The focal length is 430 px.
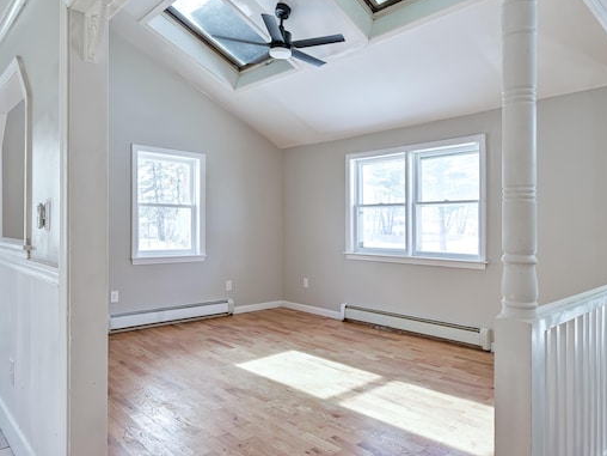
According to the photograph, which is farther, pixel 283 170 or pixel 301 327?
pixel 283 170

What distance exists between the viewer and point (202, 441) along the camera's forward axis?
2454 millimetres

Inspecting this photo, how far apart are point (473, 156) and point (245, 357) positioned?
116 inches

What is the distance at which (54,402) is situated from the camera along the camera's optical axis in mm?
1808

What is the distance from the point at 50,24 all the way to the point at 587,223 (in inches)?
152

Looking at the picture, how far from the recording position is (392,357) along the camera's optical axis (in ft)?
12.8

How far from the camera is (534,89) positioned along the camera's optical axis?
1.33m

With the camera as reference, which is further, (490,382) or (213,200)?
(213,200)

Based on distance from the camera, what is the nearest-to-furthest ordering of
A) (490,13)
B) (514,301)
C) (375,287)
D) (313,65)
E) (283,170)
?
(514,301) → (490,13) → (313,65) → (375,287) → (283,170)

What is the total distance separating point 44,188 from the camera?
1988mm

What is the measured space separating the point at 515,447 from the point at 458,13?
2.89m

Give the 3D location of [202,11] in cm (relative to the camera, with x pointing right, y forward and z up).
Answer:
(-103, 442, 221)

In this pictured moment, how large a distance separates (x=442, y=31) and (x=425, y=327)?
286 centimetres

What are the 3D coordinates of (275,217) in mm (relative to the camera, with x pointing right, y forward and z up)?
(-405, 6340, 159)

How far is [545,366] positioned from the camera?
4.44ft

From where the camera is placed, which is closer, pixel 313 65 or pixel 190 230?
pixel 313 65

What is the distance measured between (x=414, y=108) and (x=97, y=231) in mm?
3536

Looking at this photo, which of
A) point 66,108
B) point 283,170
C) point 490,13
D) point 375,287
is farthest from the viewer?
point 283,170

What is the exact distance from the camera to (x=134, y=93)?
5019 mm

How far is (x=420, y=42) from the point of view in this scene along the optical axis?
11.5ft

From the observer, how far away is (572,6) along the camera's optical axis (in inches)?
105

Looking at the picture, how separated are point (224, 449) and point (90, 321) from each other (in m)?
1.13

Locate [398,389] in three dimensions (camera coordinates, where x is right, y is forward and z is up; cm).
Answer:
(70, 314, -119)
